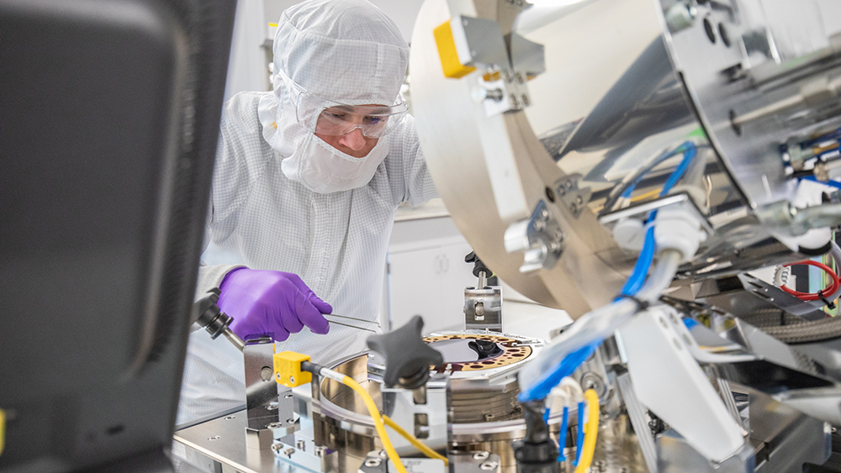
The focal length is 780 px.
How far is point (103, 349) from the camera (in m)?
0.674
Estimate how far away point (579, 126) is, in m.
1.005
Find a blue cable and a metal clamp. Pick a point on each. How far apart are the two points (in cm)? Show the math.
Blue cable: pixel (626, 290), depth ~ 90.1 cm
Metal clamp: pixel (536, 239), depth ~ 92.0 cm
Gap in the image plane ~ 11.5 cm
Depth gap = 92.0 - 90.1 = 1.9 cm
Total distance = sqrt(gap in the image plane**2 + depth gap**2) = sqrt(11.5**2 + 1.9**2) = 11.7 cm
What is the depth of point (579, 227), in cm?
102.1
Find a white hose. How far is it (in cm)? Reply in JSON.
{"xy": [600, 321], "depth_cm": 85.1}
